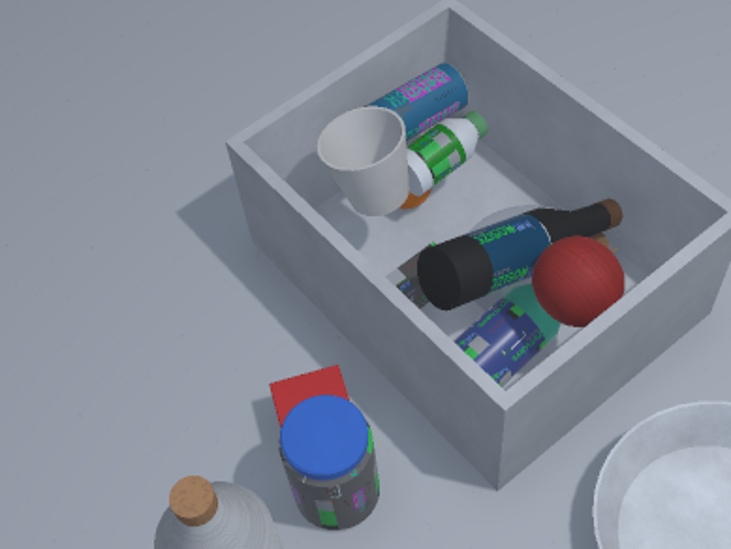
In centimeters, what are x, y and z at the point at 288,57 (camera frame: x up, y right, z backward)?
(27.7, -9.9, -135.3)

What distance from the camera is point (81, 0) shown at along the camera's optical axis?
144.3 centimetres

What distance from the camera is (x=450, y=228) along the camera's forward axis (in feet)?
3.868

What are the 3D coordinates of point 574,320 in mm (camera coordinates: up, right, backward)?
(-41, 186, -943)

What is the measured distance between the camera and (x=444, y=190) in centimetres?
120.9

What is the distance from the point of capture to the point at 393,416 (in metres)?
1.056

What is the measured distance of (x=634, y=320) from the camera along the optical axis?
0.938 meters

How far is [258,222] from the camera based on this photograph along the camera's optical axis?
112.6 centimetres

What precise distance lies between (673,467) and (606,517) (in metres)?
0.096

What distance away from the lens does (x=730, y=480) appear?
990mm

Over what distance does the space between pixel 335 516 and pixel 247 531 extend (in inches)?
9.44

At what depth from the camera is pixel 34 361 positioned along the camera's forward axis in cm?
112.2

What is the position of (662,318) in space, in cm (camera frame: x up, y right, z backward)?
(-4.2, 27.8, -99.3)

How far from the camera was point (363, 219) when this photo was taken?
1.195 meters
